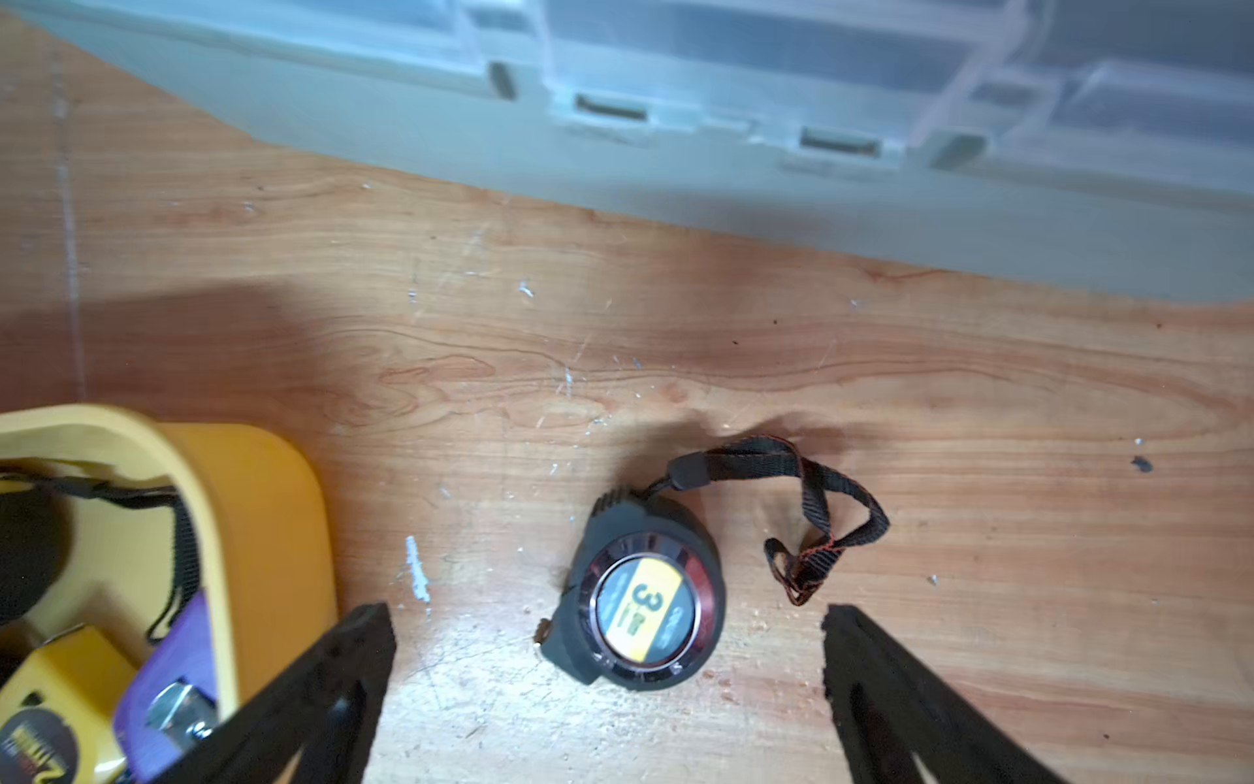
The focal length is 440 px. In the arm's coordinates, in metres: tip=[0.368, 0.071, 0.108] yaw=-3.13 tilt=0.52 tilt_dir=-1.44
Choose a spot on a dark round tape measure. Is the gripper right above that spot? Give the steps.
Dark round tape measure: pixel (641, 598)
Where the gripper would land: (628, 548)
Offset right in the image ≈ 0.005 m
Offset up in the image ≈ -0.015 m
Image right, in the arm's axes = (cos(yaw), sin(yaw)) = (cos(-3.13), sin(-3.13)) = (-1.000, -0.012)
Image up, in the arm's axes = (-sin(yaw), cos(yaw)) = (0.012, -1.000)
Move = offset right × image right + offset up × image up = 0.005 × (-1.000, -0.012) + (-0.015) × (0.012, -1.000) = (-0.005, 0.015) m
Goal = tip + move = (0.368, 0.071) + (-0.005, 0.015) = (0.363, 0.086) m
Length of the move = √((-0.005)² + 0.015²) = 0.016 m
Lined up (within 0.02 m)? 0.016 < 0.02, so yes
